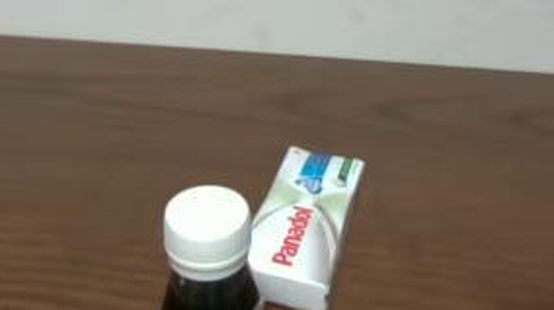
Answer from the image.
<question>Would the white cap at [205, 213] be narrow enough to fit between fingers spread 4 centimeters apart? Return a boolean.</question>
<answer>True</answer>
<question>Answer farther or closer: relative to the camera, which way must the small box at [301, 225] move to reach the white cap at [205, 213]?</question>
<answer>Closer</answer>
<question>What horizontal direction, left or right, takes the white cap at [205, 213] to the small box at [301, 225] in this picture?</question>
<answer>Right</answer>
